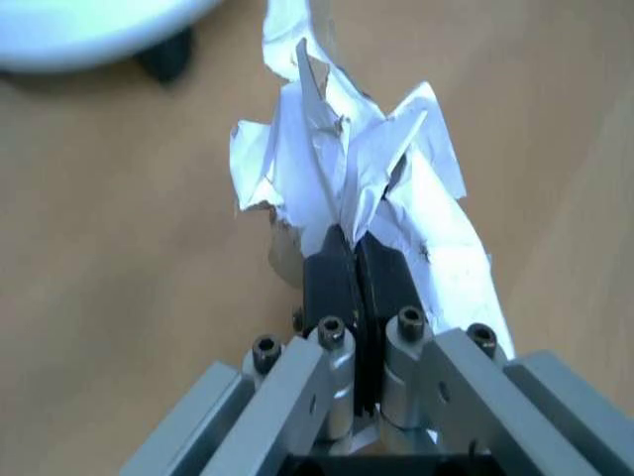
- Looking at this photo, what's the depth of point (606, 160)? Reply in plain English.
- From the viewpoint of this photo, point (606, 160) is 32cm away.
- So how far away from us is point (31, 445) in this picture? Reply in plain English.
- Looking through the camera, point (31, 445) is about 24cm away.
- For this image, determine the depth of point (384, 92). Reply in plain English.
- From the lens, point (384, 92) is about 36cm away.
